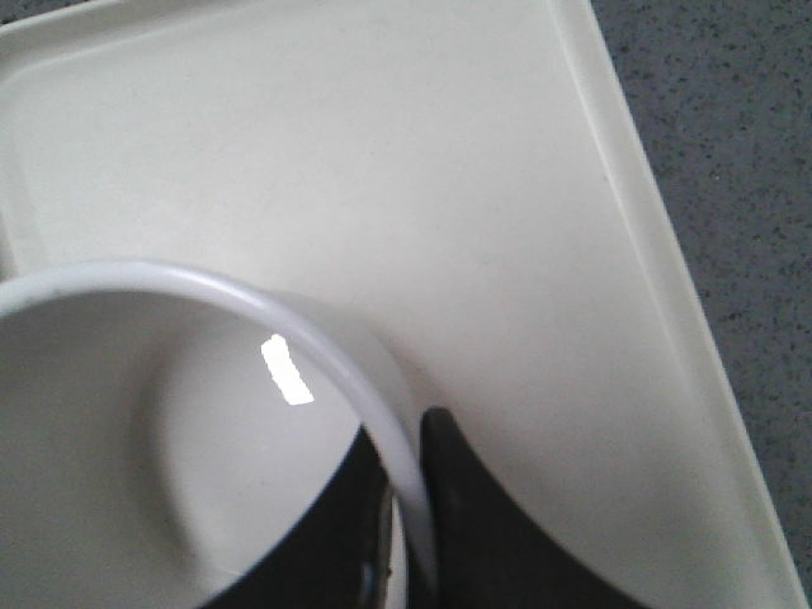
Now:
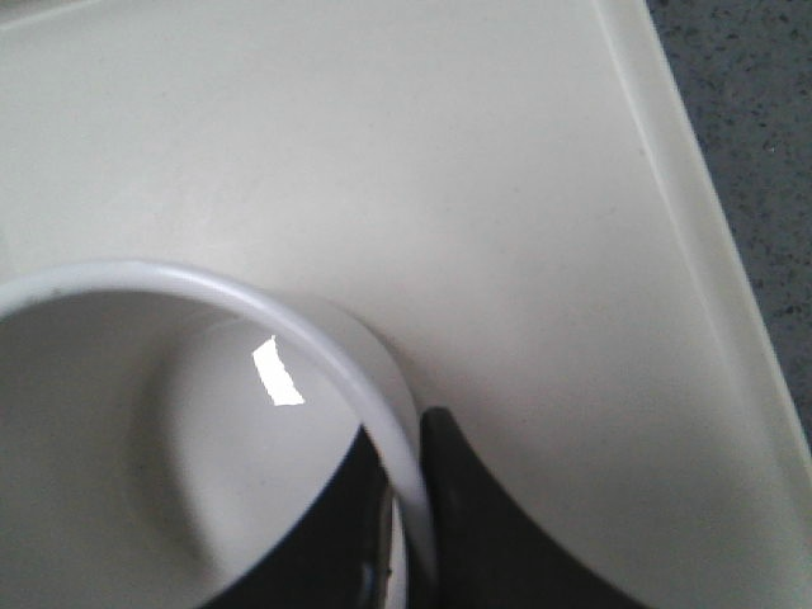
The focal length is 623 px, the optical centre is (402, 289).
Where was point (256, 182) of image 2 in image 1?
[270, 201]
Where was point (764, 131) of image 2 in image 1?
[710, 162]
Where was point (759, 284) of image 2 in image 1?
[706, 294]
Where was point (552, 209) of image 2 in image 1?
[528, 228]
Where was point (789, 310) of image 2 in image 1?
[732, 316]
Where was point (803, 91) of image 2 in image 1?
[743, 128]
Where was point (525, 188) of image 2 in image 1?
[505, 209]
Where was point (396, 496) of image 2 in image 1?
on the gripper
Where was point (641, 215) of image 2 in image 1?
[605, 233]
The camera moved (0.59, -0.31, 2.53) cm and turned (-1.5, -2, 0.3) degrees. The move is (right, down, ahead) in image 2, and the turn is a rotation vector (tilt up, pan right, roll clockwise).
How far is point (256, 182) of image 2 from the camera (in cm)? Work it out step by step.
In image 1: (270, 201)
Lens distortion: small
Without the rotation = (270, 201) rotated by (1.5, 2, -0.3) degrees = (292, 186)
Disparity in x = 292 - 256 = 36 px
Pixels from centre = 292 - 402 = -110 px
Depth = (focal length * move right - pixels from centre * move ahead) / disparity = (623 * 0.59 - (-110) * 2.53) / 36 = (367.57 - (-278.3)) / 36 = 645.87 / 36 = 17.9 cm
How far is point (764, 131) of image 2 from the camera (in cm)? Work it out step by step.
In image 1: (710, 162)
Lens distortion: small
Without the rotation = (710, 162) rotated by (1.5, 2, -0.3) degrees = (739, 141)
Disparity in x = 739 - 764 = -25 px
Pixels from centre = 739 - 402 = 337 px
Depth = (focal length * move right - pixels from centre * move ahead) / disparity = (623 * 0.59 - 337 * 2.53) / (-25) = (367.57 - 852.61) / (-25) = -485.04 / (-25) = 19.4 cm
